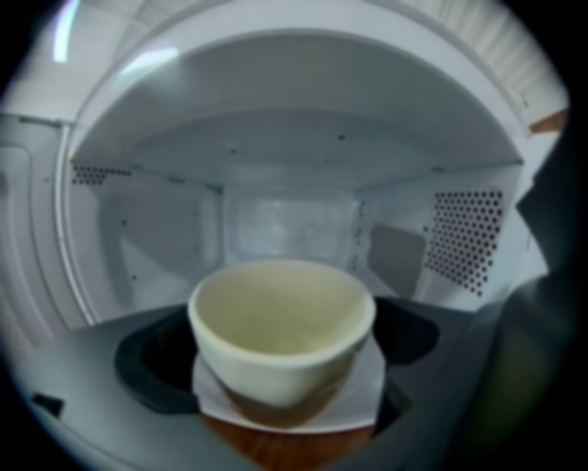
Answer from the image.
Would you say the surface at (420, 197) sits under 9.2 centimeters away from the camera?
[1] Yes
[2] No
2

